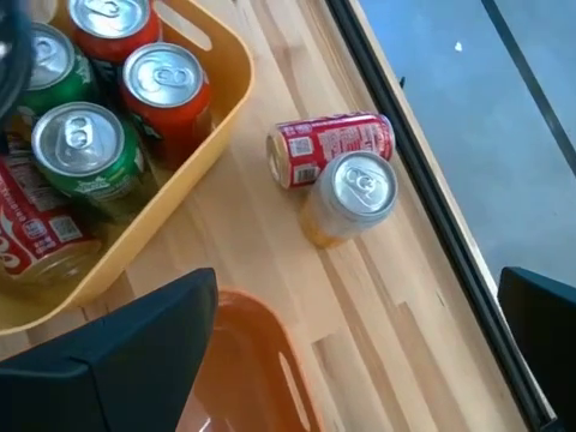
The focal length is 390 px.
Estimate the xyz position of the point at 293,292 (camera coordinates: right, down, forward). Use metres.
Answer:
(0.007, 0.078, 0.398)

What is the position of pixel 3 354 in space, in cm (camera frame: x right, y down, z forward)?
(-23.6, 11.5, 34.6)

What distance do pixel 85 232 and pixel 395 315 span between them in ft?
1.00

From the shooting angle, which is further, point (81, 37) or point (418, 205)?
point (418, 205)

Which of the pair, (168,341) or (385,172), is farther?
(385,172)

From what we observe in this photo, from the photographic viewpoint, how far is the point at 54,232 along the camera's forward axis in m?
0.32

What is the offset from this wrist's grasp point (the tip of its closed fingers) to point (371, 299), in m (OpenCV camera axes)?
(0.068, 0.070, 0.301)

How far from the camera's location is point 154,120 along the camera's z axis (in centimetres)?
30.4

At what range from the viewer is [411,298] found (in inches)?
16.35

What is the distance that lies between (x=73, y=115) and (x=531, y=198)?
1.67 metres

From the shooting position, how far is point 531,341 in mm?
87

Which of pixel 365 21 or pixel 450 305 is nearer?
pixel 450 305

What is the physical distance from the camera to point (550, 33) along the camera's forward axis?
68.71 inches

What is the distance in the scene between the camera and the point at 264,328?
31.2 cm

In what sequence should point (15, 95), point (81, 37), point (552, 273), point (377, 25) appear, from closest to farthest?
point (15, 95)
point (81, 37)
point (552, 273)
point (377, 25)

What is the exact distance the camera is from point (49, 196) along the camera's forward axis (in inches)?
12.86

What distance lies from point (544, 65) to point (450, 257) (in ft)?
5.83

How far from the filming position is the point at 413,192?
1.468 ft

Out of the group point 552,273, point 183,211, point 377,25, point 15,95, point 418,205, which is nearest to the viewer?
point 15,95

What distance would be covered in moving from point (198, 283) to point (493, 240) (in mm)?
1549

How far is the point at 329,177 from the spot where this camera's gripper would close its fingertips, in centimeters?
20.7

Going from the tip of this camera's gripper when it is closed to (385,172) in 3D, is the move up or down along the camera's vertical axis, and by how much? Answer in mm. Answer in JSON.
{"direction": "up", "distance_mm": 55}

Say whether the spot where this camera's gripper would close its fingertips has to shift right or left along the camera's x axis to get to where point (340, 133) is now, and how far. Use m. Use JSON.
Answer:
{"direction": "right", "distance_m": 0.030}

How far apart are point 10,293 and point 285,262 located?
233 millimetres

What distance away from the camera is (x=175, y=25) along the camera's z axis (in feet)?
1.17

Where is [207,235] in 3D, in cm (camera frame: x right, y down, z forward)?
(-8.0, 2.0, 39.9)

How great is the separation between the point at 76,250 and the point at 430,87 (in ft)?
5.05
